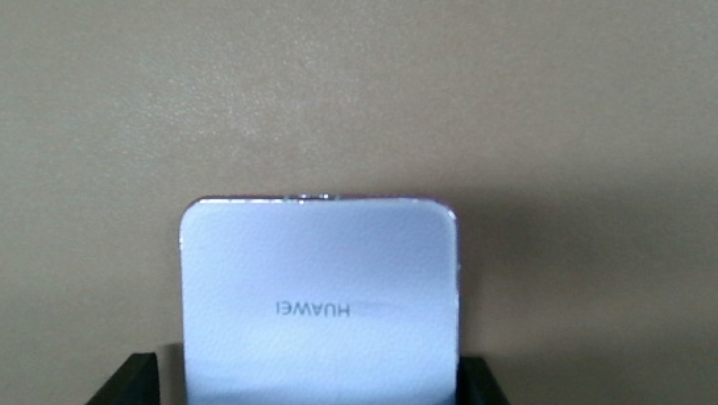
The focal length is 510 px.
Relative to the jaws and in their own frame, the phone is 0 inches right, 1 inch up and 1 inch back.
